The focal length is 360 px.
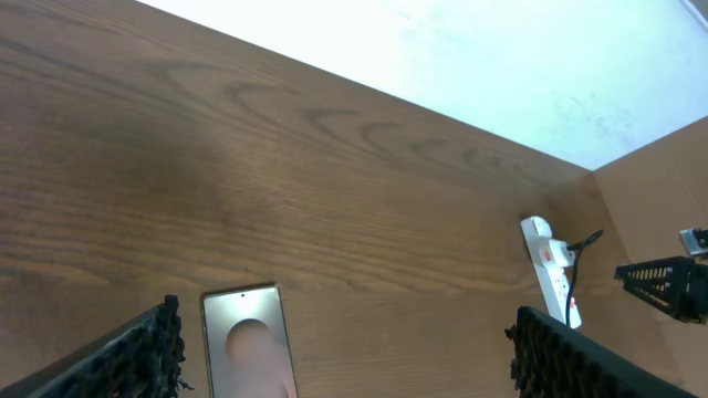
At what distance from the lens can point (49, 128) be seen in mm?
338

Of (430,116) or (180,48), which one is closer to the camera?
(180,48)

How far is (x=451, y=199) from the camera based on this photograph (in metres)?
0.626

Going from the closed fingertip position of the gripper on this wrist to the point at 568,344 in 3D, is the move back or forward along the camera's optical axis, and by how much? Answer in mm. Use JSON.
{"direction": "back", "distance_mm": 19}

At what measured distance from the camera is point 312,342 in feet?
1.272

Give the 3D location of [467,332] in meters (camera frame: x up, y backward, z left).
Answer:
(-0.191, -0.515, -0.159)

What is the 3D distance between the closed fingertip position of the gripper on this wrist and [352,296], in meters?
0.353

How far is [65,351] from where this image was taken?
27.9cm

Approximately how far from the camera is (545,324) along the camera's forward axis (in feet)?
0.282

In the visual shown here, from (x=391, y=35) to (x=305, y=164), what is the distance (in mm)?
241

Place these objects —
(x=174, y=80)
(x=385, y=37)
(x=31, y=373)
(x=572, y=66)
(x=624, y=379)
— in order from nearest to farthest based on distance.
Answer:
1. (x=624, y=379)
2. (x=31, y=373)
3. (x=174, y=80)
4. (x=385, y=37)
5. (x=572, y=66)

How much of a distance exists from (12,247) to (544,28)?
70.6 centimetres

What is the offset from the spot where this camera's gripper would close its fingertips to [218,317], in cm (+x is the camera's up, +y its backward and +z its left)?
(-7.9, -24.6, 13.1)

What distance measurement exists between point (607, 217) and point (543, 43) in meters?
0.608

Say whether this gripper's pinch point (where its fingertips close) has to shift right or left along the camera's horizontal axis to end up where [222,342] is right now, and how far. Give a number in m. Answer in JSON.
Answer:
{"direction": "left", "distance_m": 0.125}

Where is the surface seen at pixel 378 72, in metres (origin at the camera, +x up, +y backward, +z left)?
(0.216, -0.607, -0.038)

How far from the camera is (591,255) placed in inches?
32.18

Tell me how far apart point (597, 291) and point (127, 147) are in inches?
35.19

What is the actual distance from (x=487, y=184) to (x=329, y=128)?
35.3 centimetres

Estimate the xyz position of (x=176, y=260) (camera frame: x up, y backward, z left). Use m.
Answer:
(-0.059, -0.349, 0.176)

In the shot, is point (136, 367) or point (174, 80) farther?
point (174, 80)

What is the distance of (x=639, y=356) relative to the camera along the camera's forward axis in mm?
750

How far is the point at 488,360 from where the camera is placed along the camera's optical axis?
51.3 cm

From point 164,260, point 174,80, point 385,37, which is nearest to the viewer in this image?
point 164,260

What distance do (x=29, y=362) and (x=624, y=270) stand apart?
2.268 ft

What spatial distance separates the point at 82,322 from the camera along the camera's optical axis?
29.2 cm

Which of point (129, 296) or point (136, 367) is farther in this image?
point (129, 296)
